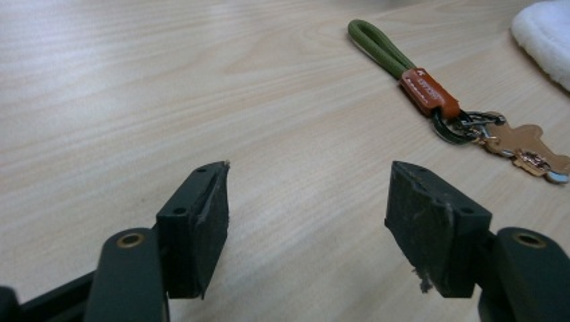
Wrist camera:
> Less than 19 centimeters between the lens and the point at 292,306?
Yes
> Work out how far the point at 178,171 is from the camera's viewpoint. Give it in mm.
124 millimeters
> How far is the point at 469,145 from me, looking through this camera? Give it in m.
0.171 meters
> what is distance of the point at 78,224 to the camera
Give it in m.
0.103 meters
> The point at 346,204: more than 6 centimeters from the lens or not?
Yes
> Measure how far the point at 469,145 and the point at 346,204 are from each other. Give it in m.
0.096 meters
